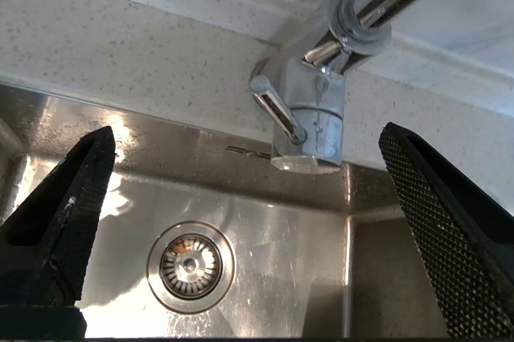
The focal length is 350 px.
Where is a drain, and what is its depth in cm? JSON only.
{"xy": [190, 257], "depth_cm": 46.8}
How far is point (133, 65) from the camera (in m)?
0.276
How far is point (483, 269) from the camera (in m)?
0.073
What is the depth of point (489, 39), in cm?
28.2
